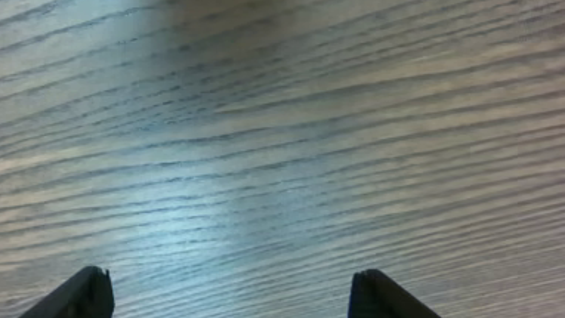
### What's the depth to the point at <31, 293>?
Looks like 22 centimeters.

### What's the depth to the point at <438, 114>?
Looks like 20 centimeters.

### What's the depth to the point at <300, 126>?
Looks like 20 centimeters.

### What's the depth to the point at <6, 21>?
Looks like 16 centimeters.

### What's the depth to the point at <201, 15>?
Looks like 17 centimeters.

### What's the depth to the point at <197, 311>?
Looks like 24 centimeters.

